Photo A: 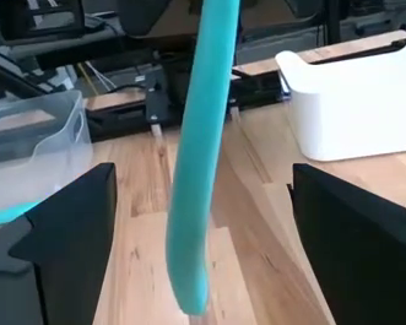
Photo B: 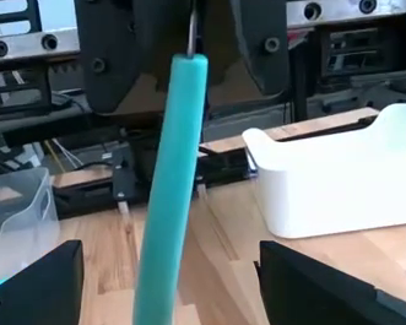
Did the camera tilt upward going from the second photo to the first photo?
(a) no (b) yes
a
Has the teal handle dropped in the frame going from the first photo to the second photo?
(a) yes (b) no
a
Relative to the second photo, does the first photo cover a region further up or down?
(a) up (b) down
b
